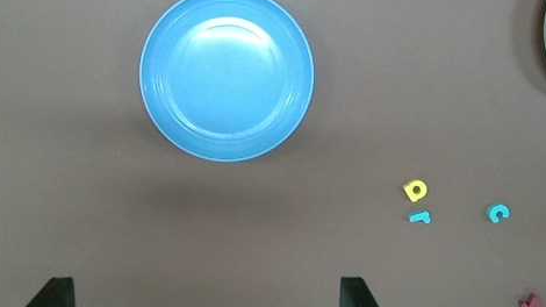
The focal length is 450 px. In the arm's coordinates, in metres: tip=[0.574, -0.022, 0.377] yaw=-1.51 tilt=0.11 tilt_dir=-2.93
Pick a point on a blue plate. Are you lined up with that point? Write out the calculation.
Blue plate: pixel (227, 62)
Going straight down, the gripper lands at: (223, 106)
Offset right in the picture ≈ 0.006 m
Offset up in the picture ≈ 0.053 m
Picture right, in the arm's axes = (cos(yaw), sin(yaw)) = (cos(-1.51), sin(-1.51)) = (0.061, -0.998)
Picture up, in the arm's axes = (-sin(yaw), cos(yaw)) = (0.998, 0.061)
Move = offset right · picture right + offset up · picture up = 0.006 · (0.061, -0.998) + 0.053 · (0.998, 0.061) = (0.053, -0.003) m
Target = tip + move = (0.574, -0.022) + (0.053, -0.003) = (0.627, -0.025) m
Distance to move = √(0.053² + (-0.003)²) = 0.053 m
Lined up (within 0.02 m)? 0.053 ≥ 0.02, so no
